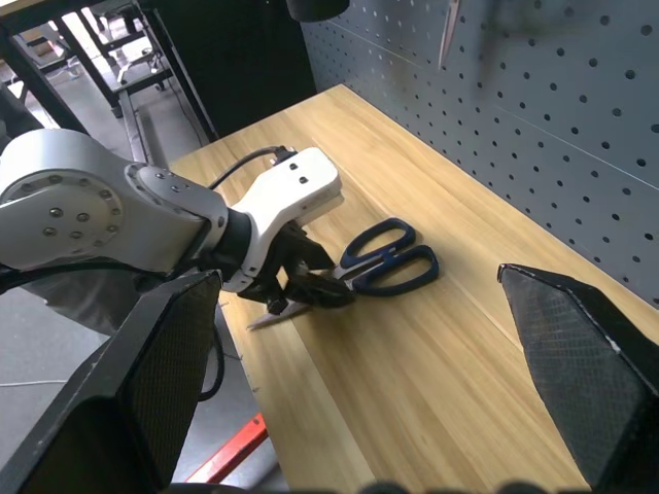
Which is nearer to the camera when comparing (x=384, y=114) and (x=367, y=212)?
(x=367, y=212)

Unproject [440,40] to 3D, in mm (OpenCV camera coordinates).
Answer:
(101, -182, 352)

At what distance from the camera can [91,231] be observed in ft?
0.699

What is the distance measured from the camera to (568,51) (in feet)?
0.817

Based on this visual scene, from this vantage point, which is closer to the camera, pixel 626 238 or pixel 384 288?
pixel 626 238

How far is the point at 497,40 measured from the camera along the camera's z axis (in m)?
0.295

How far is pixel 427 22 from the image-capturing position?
1.162 ft

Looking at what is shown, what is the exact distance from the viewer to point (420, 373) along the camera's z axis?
11.84 inches

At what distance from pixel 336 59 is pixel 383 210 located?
0.303 metres

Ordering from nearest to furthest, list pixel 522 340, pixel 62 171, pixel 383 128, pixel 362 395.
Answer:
pixel 522 340, pixel 62 171, pixel 362 395, pixel 383 128

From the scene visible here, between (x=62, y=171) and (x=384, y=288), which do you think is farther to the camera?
(x=384, y=288)

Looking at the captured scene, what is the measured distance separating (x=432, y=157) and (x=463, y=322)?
0.211 m

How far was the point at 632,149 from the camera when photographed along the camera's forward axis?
0.245 m

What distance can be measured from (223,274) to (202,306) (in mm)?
185

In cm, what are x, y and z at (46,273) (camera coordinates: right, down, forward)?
(-15.9, 1.5, 22.9)

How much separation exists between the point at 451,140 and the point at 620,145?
18.5 cm

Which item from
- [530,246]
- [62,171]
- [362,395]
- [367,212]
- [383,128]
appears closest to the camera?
[62,171]

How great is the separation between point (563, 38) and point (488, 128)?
111 millimetres

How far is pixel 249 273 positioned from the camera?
27.8cm

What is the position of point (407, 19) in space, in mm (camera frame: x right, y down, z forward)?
(79, -217, 380)

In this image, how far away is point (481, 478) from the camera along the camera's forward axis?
24.9 cm

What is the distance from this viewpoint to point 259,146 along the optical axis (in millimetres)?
562

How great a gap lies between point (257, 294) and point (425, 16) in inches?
11.04
